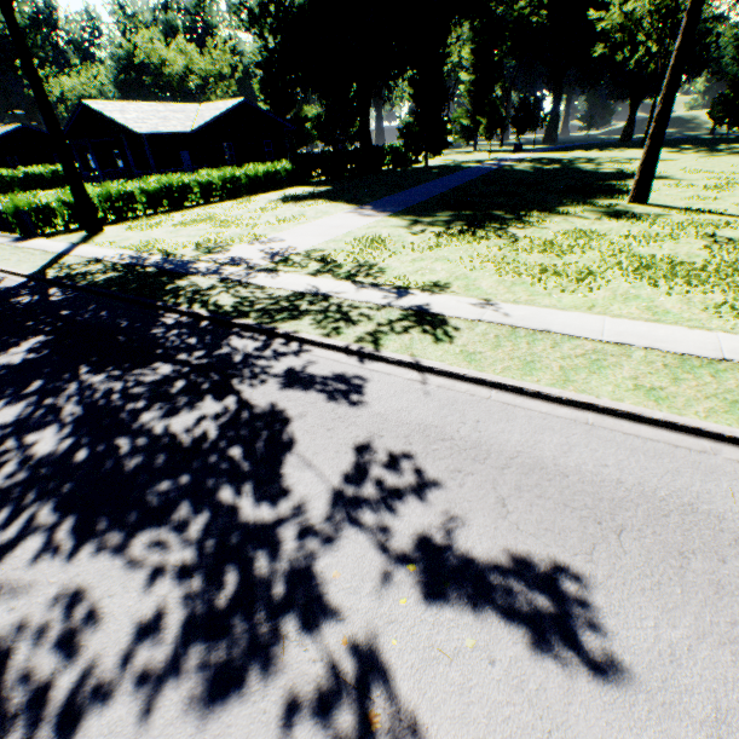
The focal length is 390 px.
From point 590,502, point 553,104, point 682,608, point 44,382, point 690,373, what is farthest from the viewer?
point 553,104

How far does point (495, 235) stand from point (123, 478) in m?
13.9

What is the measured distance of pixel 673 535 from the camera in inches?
148

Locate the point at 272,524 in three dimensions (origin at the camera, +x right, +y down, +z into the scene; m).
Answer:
(-1.04, 1.66, 4.16)

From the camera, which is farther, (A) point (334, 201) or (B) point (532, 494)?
(A) point (334, 201)

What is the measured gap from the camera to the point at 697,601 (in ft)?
10.6

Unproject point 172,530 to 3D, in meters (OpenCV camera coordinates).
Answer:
(-2.12, 1.73, 4.17)

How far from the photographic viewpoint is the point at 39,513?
4487 millimetres

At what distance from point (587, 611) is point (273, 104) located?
75.9 metres

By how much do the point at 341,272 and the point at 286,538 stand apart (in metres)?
9.04

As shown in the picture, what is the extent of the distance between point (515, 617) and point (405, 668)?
100 cm

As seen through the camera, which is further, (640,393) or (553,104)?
(553,104)

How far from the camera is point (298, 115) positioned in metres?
62.0

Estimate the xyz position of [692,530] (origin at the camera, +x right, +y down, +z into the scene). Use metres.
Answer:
(3.20, 1.60, 3.79)

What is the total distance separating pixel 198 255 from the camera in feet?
47.8

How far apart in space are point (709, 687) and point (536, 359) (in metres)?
4.54

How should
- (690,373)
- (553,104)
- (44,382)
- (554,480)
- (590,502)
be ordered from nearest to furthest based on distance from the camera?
(590,502) < (554,480) < (690,373) < (44,382) < (553,104)

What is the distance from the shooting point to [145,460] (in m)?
5.15

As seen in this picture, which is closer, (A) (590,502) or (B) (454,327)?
(A) (590,502)

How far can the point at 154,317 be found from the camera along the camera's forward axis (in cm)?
954

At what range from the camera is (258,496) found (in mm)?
4495

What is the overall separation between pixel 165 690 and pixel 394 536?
2.20m

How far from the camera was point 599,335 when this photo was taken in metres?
7.15
